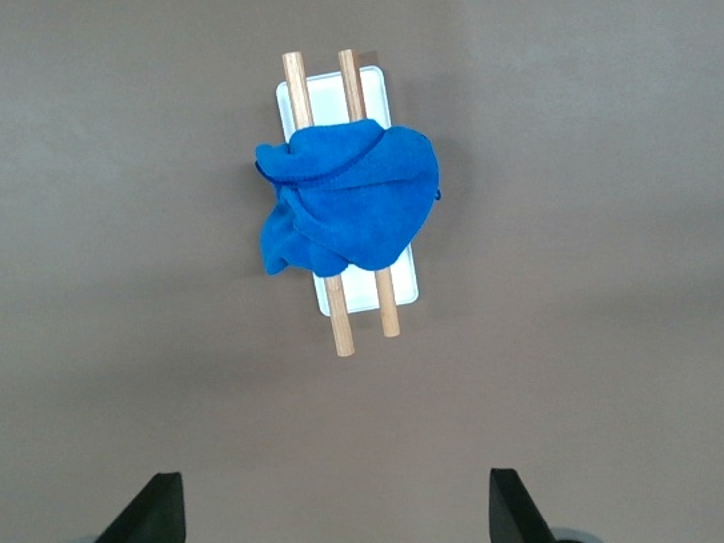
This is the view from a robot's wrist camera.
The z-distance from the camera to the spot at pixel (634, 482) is 58.9 cm.
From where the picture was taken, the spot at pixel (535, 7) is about 49.4 cm away.
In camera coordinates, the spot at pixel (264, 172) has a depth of 39.7 cm.
